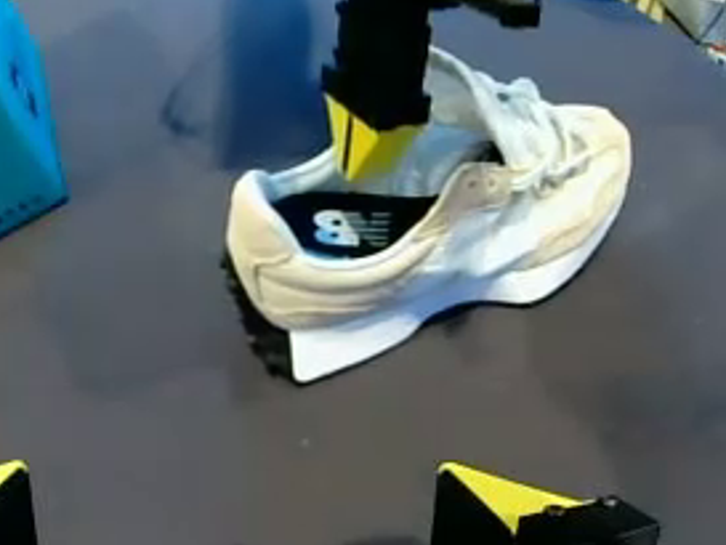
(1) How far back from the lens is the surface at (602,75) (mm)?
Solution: about 479 millimeters
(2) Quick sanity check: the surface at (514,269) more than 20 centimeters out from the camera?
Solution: yes
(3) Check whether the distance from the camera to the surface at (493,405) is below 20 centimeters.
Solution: no
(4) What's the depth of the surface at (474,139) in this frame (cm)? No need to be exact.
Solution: about 34 centimeters
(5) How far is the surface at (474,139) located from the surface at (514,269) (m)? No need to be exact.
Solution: about 0.08 meters
